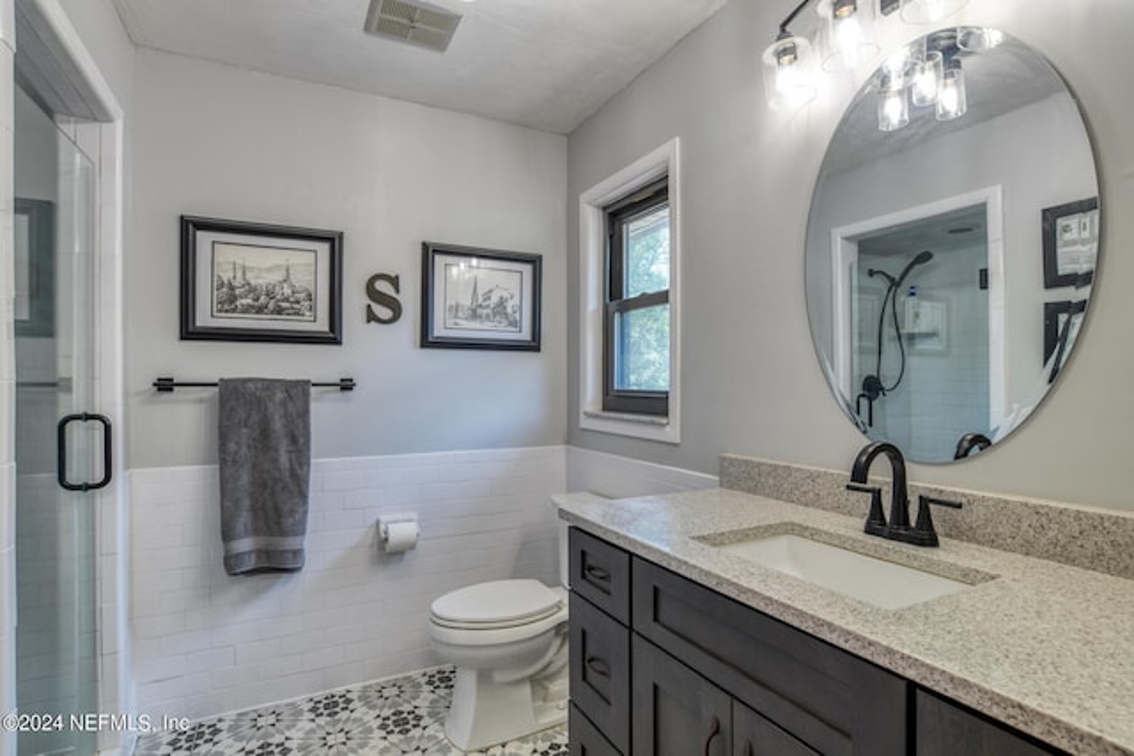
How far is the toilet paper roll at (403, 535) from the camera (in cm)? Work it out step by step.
Edge pixels: (384, 536), (418, 536)
Real size ≈ 13.7 cm
Size in pixels = 418 - 384 = 34 px
Focal length ≈ 580 px
Distance = focal length · real size / size in pixels = 580 · 13.7 / 34 = 233.7 cm
